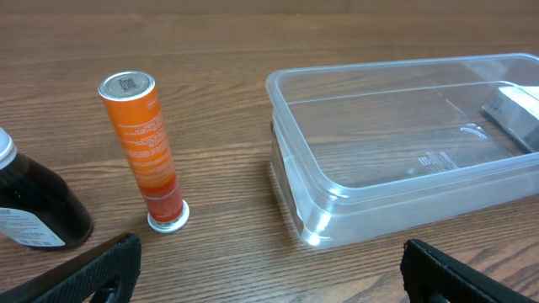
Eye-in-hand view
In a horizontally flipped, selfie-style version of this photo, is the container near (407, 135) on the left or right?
Left.

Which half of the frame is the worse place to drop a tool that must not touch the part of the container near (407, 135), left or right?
Right.

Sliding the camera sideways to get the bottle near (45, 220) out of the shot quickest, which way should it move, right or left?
Right.

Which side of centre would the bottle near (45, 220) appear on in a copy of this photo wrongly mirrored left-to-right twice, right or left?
Left.

